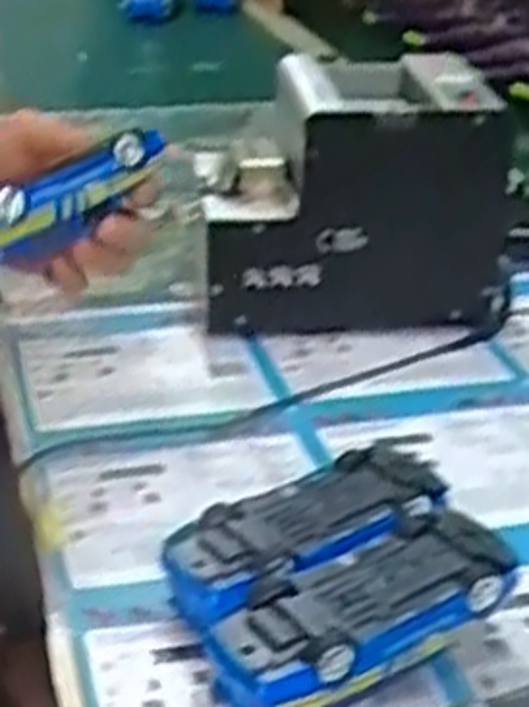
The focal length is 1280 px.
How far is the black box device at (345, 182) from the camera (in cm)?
81.8
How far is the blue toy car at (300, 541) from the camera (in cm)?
56.3
